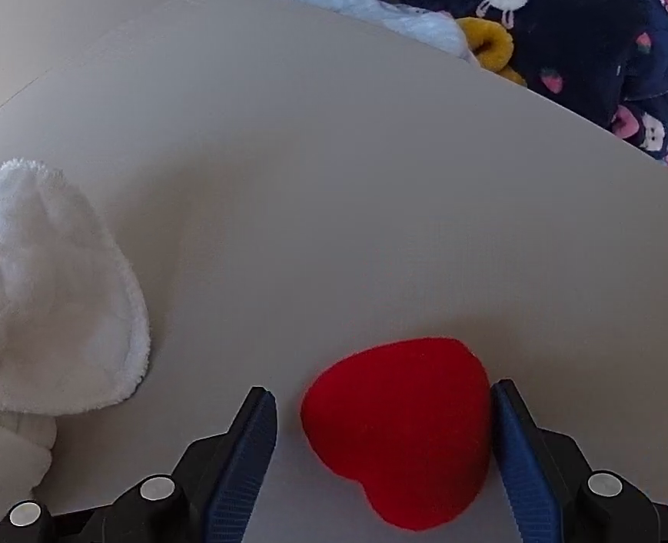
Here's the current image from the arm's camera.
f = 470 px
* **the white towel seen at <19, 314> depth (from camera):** 11.6cm.
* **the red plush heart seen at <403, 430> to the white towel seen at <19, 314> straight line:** 11.2cm.
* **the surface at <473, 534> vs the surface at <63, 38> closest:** The surface at <473, 534>.
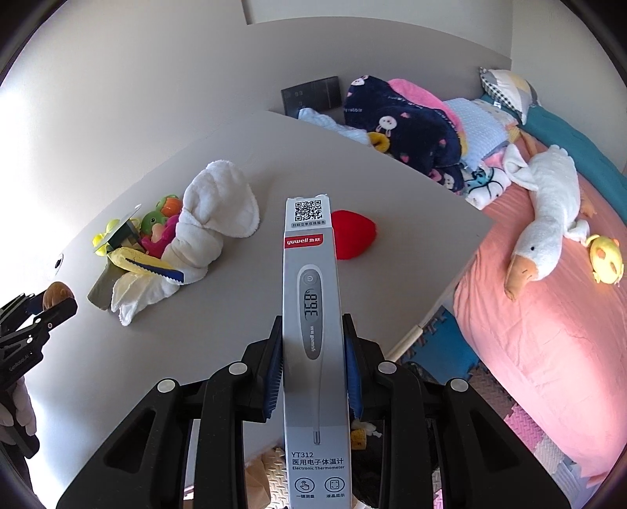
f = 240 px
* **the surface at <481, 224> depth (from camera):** 21.0cm.
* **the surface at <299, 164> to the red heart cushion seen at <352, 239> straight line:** 16.1cm.
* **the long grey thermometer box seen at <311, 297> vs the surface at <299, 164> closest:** The long grey thermometer box seen at <311, 297>.
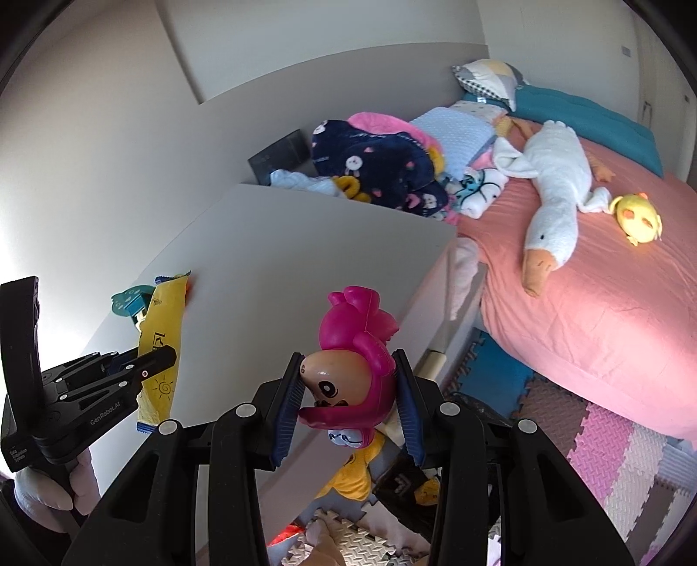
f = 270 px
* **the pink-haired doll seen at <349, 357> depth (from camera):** 9.7cm.
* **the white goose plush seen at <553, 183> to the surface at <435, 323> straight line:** 62.4cm.
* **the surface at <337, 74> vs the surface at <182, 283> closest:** The surface at <182, 283>.
